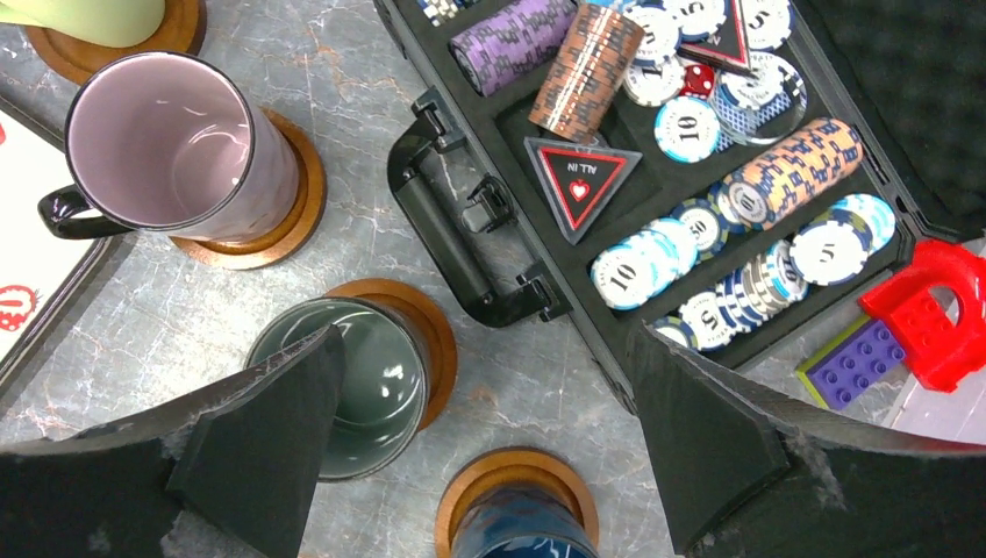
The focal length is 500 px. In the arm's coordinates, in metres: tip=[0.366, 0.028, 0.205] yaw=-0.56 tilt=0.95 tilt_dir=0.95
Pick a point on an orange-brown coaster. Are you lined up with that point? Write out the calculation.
Orange-brown coaster: at (508, 465)
Spot straight below the gripper: (465, 322)
Error right in the picture ≈ 0.029 m
Error up in the picture ≈ -0.095 m
Picture right, in the arm's axes = (cos(yaw), sin(yaw)) = (cos(-0.56), sin(-0.56)) = (0.847, -0.531)
Picture up, in the arm's axes = (-sin(yaw), cos(yaw)) = (0.531, 0.847)
Move = error right * picture right + error up * picture up = 0.029 * (0.847, -0.531) + (-0.095) * (0.531, 0.847) = (-0.026, -0.096) m
New position = tip + move = (0.366, 0.028) + (-0.026, -0.096) = (0.340, -0.068) m
Distance to move = sqrt((-0.026)^2 + (-0.096)^2) = 0.099 m
Lined up (within 0.02 m)? 0.099 >= 0.02, so no
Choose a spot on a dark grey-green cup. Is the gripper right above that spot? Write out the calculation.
Dark grey-green cup: at (385, 384)
Spot straight below the gripper: (465, 322)
Error right in the picture ≈ -0.052 m
Error up in the picture ≈ -0.040 m
Picture right, in the arm's axes = (cos(yaw), sin(yaw)) = (cos(-0.56), sin(-0.56)) = (0.847, -0.531)
Picture up, in the arm's axes = (-sin(yaw), cos(yaw)) = (0.531, 0.847)
Move = error right * picture right + error up * picture up = -0.052 * (0.847, -0.531) + (-0.040) * (0.531, 0.847) = (-0.065, -0.006) m
New position = tip + move = (0.366, 0.028) + (-0.065, -0.006) = (0.301, 0.022) m
Distance to move = sqrt((-0.065)^2 + (-0.006)^2) = 0.065 m
Lined up (within 0.02 m)? 0.065 >= 0.02, so no
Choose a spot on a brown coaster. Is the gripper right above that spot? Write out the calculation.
Brown coaster: at (251, 255)
Spot straight below the gripper: (465, 322)
Error right in the picture ≈ -0.139 m
Error up in the picture ≈ 0.044 m
Picture right, in the arm's axes = (cos(yaw), sin(yaw)) = (cos(-0.56), sin(-0.56)) = (0.847, -0.531)
Picture up, in the arm's axes = (-sin(yaw), cos(yaw)) = (0.531, 0.847)
Move = error right * picture right + error up * picture up = -0.139 * (0.847, -0.531) + 0.044 * (0.531, 0.847) = (-0.094, 0.111) m
New position = tip + move = (0.366, 0.028) + (-0.094, 0.111) = (0.272, 0.139) m
Distance to move = sqrt((-0.094)^2 + 0.111^2) = 0.145 m
Lined up (within 0.02 m)? 0.145 >= 0.02, so no
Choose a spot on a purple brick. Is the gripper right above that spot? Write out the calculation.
Purple brick: at (864, 357)
Spot straight below the gripper: (465, 322)
Error right in the picture ≈ 0.273 m
Error up in the picture ≈ -0.025 m
Picture right, in the arm's axes = (cos(yaw), sin(yaw)) = (cos(-0.56), sin(-0.56)) = (0.847, -0.531)
Picture up, in the arm's axes = (-sin(yaw), cos(yaw)) = (0.531, 0.847)
Move = error right * picture right + error up * picture up = 0.273 * (0.847, -0.531) + (-0.025) * (0.531, 0.847) = (0.218, -0.166) m
New position = tip + move = (0.366, 0.028) + (0.218, -0.166) = (0.584, -0.138) m
Distance to move = sqrt(0.218^2 + (-0.166)^2) = 0.274 m
Lined up (within 0.02 m)? 0.274 >= 0.02, so no
